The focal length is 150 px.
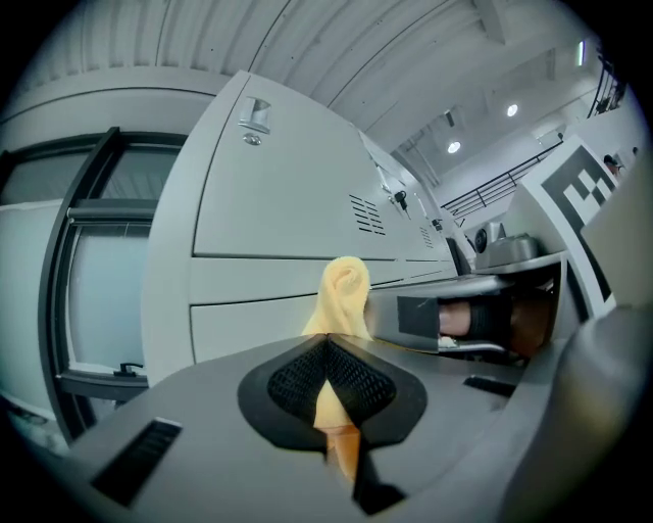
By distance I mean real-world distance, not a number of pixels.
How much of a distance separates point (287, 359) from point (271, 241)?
0.088 m

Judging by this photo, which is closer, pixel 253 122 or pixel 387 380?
pixel 387 380

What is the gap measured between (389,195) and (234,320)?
36.4 cm

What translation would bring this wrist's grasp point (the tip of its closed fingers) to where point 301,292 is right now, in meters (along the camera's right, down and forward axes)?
(-0.028, -0.025, 0.014)

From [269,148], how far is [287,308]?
0.586ft

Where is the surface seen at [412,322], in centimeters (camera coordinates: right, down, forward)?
(4.1, 3.0, 6.4)

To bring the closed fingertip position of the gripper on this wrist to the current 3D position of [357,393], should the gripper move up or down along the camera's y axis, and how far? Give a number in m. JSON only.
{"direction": "down", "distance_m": 0.021}

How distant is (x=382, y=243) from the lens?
8.99 inches

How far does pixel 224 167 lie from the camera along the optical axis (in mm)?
115

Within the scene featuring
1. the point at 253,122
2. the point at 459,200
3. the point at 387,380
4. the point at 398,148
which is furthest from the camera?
the point at 459,200

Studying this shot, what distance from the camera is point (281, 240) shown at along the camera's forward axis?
12.8 cm

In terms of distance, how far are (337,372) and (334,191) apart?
0.199 meters

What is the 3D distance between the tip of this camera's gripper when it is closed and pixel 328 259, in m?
0.067

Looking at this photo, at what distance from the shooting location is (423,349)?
0.059 m

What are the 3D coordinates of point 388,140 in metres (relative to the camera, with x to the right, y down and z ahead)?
(0.650, -1.227, 1.306)

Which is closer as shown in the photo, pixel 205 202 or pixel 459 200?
pixel 205 202

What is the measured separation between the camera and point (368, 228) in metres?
0.220

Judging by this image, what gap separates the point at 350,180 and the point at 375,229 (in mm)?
92

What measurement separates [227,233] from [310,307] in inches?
3.45

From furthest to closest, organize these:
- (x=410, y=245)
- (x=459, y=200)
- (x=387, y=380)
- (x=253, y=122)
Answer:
(x=459, y=200), (x=410, y=245), (x=253, y=122), (x=387, y=380)

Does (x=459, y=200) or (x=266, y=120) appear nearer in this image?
(x=266, y=120)

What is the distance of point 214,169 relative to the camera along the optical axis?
0.108 metres

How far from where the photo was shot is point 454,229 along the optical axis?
1242 mm

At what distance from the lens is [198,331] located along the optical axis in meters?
0.073

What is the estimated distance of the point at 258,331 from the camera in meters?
0.095

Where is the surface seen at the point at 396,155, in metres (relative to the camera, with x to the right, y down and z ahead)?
(2.000, -2.905, 3.662)

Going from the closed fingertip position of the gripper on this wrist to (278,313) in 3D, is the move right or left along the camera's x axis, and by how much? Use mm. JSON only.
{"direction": "left", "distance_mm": 43}
